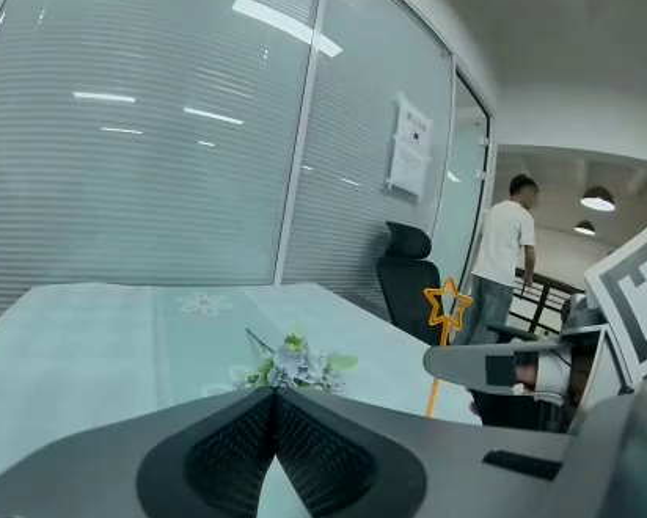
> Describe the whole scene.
A table with a pale cover stands in front of frosted, striped glass panels, with a small bunch of bluish flowers lying on it. An orange wand is held in another gripper on the right. Behind it are a black office chair and a person in a white T-shirt and jeans near a doorway.
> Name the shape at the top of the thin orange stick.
A five-pointed star outline.
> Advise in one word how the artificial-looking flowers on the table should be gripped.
Gently
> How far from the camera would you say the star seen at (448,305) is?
That's 2218 millimetres.
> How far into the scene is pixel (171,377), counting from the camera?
303 millimetres from the camera.
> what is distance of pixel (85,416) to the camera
Roughly 171 millimetres.
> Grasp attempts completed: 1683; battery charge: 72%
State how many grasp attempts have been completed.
1683 grasp attempts have been completed.
